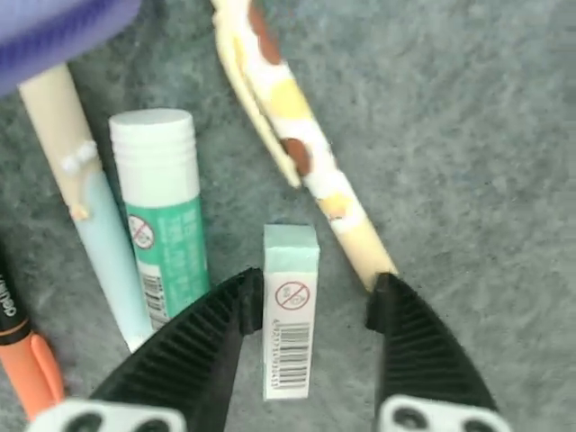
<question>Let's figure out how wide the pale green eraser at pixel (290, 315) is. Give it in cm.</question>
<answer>1.5cm.</answer>
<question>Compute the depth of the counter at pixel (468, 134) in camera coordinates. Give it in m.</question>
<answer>0.106m.</answer>
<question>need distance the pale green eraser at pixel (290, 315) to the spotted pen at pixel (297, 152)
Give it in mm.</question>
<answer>49mm.</answer>
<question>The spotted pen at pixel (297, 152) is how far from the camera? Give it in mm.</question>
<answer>101mm.</answer>
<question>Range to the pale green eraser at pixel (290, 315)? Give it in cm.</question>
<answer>11.9cm.</answer>
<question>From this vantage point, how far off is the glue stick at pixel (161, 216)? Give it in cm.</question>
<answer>9.8cm.</answer>
